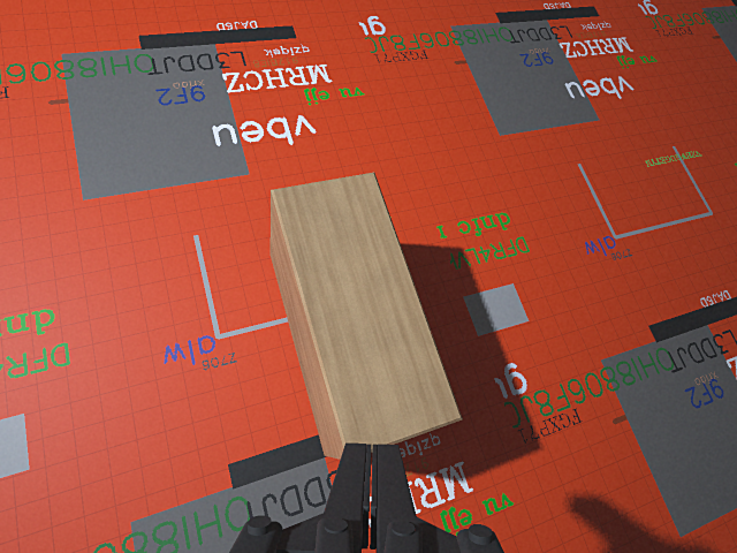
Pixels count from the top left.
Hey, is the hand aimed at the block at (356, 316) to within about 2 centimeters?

No

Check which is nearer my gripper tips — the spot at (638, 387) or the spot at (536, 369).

spot at (536, 369)

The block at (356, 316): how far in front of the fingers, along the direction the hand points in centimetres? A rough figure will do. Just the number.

10

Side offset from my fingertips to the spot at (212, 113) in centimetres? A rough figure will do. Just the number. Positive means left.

+14

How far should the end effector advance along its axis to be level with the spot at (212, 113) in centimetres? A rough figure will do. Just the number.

24

